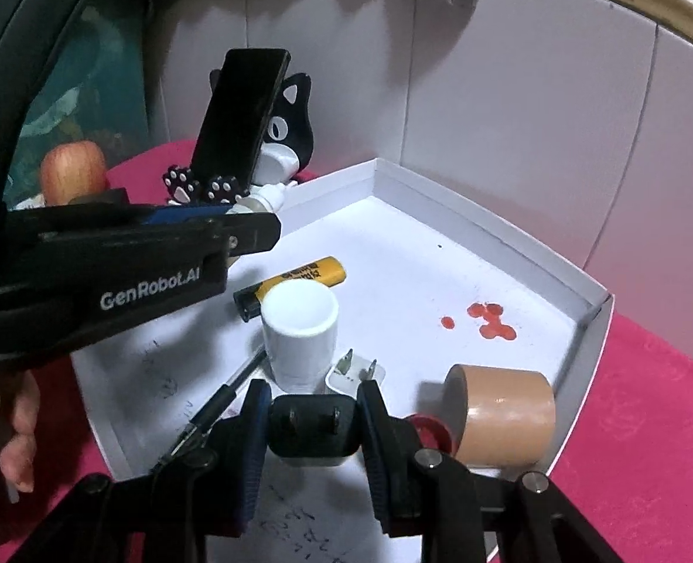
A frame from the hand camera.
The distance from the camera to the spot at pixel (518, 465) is 14.4 cm.
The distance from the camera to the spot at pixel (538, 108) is 23.0 cm.
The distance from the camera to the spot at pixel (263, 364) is 20.5 cm.
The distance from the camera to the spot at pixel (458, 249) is 30.5 cm.
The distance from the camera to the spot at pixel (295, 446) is 10.6 cm.
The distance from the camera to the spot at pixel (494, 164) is 27.7 cm.
